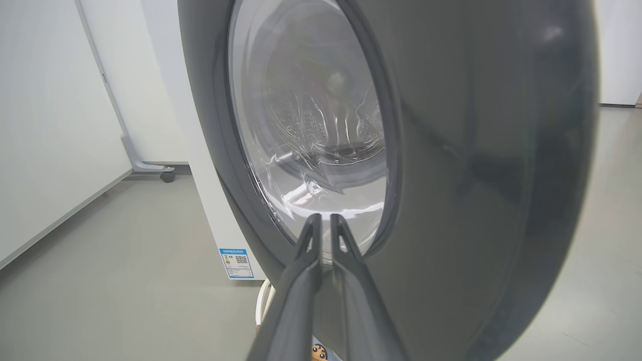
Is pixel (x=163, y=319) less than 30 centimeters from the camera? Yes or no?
No
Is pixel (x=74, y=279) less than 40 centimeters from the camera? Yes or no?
No
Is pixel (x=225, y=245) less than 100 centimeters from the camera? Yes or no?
Yes
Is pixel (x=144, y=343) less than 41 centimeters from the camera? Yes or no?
No
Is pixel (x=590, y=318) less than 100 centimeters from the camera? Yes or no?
Yes
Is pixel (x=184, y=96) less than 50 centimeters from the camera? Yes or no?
Yes
